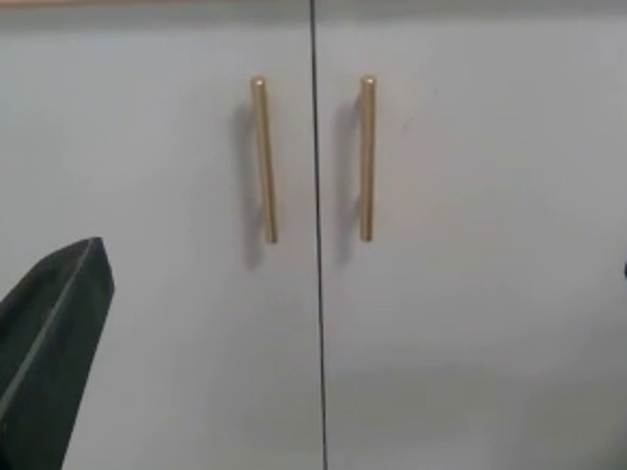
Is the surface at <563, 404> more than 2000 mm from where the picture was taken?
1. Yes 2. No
2

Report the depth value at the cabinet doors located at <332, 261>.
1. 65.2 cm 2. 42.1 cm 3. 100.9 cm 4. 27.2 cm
1

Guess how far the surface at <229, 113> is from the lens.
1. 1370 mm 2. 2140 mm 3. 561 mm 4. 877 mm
3

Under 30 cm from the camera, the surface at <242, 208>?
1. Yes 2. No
2

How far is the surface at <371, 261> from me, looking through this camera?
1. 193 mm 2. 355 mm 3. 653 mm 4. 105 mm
3

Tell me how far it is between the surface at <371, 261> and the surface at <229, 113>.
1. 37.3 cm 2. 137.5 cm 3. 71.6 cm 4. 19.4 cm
4

